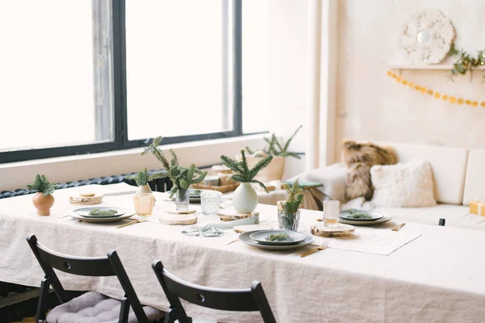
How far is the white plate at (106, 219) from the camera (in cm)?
276.6
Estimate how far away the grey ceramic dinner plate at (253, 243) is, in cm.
231.2
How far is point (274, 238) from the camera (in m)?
2.387
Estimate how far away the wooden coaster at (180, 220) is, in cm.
276.2
